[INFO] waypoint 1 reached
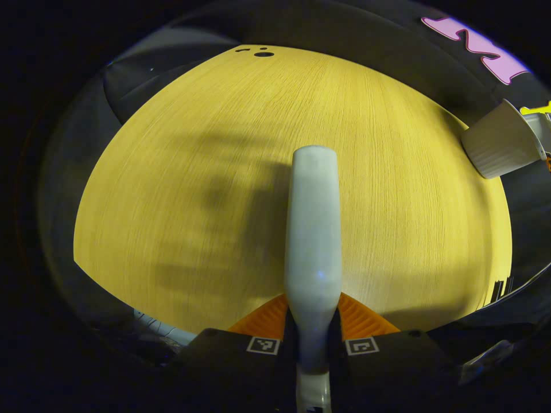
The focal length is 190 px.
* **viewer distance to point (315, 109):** 25.6 cm
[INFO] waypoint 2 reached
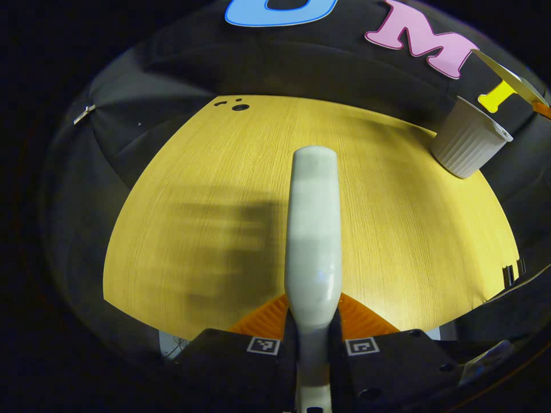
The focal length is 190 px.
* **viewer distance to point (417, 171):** 35.5 cm
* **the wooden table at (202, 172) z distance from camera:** 33.9 cm
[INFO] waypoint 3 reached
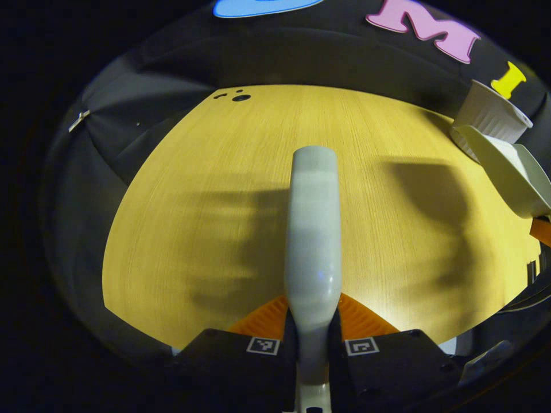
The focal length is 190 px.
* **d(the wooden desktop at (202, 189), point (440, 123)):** 72.6 cm
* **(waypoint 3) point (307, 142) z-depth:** 30.8 cm
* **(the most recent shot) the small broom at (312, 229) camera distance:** 11.3 cm
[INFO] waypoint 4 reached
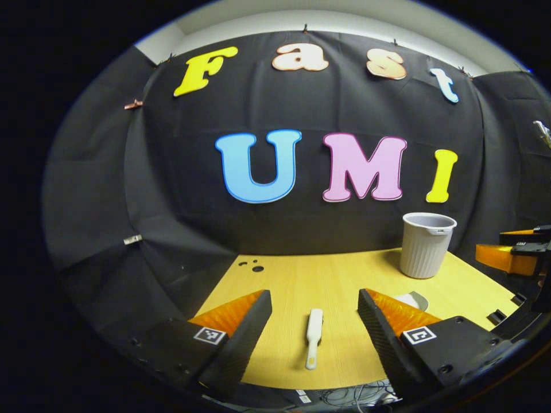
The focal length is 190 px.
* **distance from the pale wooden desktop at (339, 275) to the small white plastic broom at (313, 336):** 37.5 cm
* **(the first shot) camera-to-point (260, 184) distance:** 20.8 cm
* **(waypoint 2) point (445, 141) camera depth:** 33.7 cm
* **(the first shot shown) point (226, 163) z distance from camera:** 21.3 cm
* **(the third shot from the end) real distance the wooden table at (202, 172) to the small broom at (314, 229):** 29.8 cm
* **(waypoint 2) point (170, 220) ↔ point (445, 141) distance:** 72.5 cm
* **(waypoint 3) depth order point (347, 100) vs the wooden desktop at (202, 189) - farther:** Point (347, 100)
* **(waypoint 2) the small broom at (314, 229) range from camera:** 11.4 cm
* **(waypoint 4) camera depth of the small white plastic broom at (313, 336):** 35.5 cm
